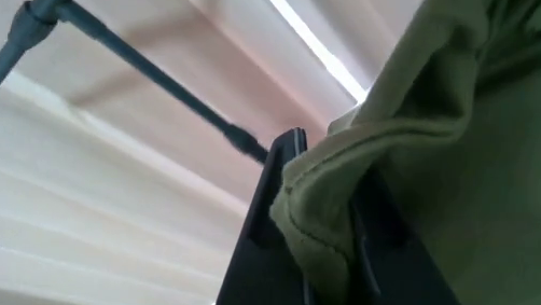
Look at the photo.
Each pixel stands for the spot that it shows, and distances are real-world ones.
Euclidean point (195,154)–point (174,39): 0.279 m
lens-to-point (151,121) distance: 0.721 m
how much farther point (88,111) is than point (309,0): 0.151 m
real distance point (151,121) to point (309,0): 0.394 m
point (88,111) ↔ point (138,177) distance: 0.200 m
